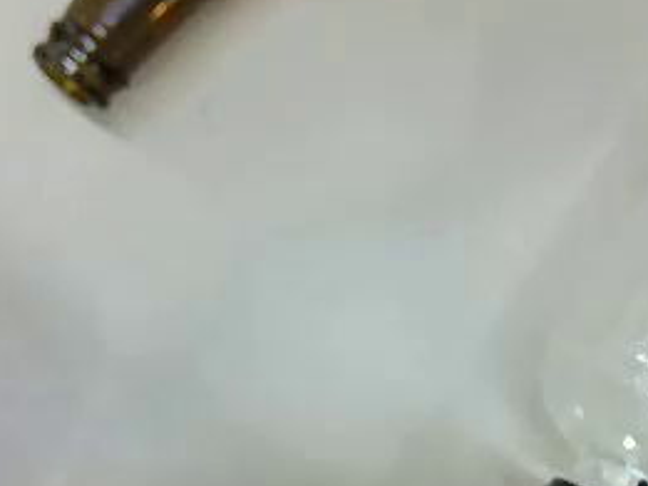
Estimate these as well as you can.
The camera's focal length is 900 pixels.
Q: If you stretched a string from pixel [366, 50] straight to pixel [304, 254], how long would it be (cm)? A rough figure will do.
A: 6
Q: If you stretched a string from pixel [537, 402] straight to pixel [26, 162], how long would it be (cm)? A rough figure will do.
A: 16
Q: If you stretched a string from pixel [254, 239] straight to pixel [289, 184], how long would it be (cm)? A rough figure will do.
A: 2
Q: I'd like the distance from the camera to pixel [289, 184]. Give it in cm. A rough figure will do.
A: 26
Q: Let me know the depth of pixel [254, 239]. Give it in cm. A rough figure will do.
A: 26
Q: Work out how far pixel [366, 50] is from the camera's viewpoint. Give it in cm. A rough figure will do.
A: 27
